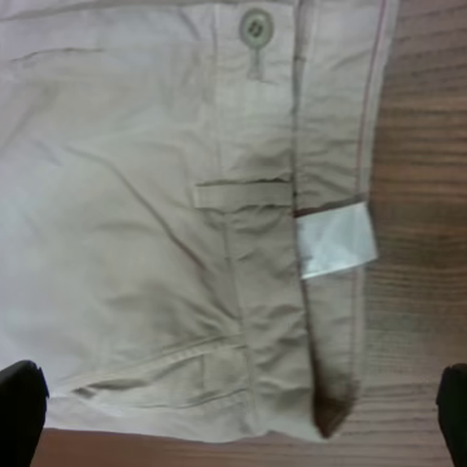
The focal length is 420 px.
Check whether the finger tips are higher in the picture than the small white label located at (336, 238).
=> no
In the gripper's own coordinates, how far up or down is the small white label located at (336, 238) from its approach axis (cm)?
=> 3 cm down
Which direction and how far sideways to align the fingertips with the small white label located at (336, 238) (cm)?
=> 5 cm right
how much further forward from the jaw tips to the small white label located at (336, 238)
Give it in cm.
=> around 15 cm
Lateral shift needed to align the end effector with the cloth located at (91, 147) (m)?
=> 0.09 m left
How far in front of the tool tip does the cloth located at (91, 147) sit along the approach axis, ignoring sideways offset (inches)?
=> around 7 in
